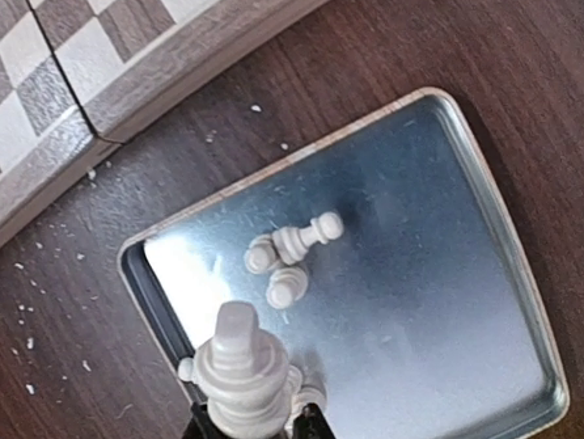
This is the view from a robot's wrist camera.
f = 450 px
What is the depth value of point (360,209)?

About 19.3 cm from the camera.

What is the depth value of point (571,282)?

About 18.4 cm from the camera.

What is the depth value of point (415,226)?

About 19.1 cm from the camera.

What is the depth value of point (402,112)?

About 18.5 cm from the camera.

